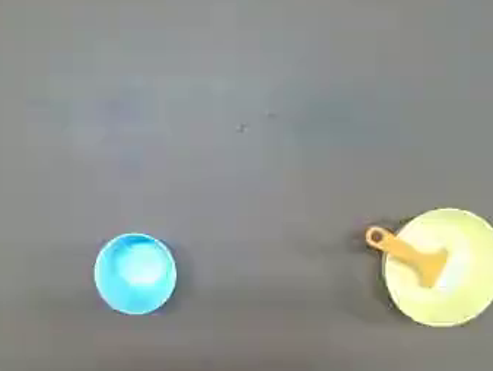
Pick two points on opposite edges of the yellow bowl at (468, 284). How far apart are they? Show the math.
Real size ≈ 11.8 cm
Opposite edges: (444, 209), (444, 326)
Size in pixels = 326 - 209 = 117 px
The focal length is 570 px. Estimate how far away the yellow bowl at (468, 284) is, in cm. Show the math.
Distance from the camera = focal length * real size / size in pixels = 570 * 11.8 / 117 = 57.5 cm
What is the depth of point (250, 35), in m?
0.57
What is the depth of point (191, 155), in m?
0.59
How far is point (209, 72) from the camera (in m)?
0.58
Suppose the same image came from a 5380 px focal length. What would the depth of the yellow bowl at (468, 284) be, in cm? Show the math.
Distance from the camera = focal length * real size / size in pixels = 5380 * 11.8 / 117 = 542.6 cm
